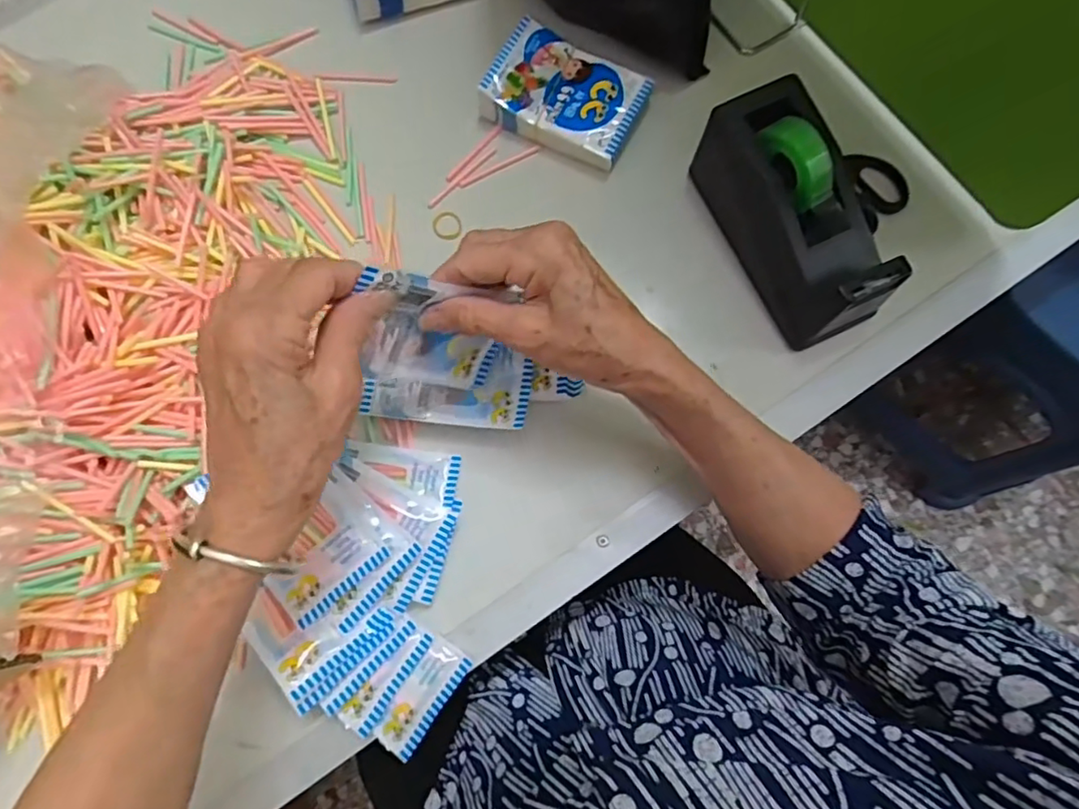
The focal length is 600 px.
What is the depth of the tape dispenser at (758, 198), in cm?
37.1
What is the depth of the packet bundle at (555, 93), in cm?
42.3
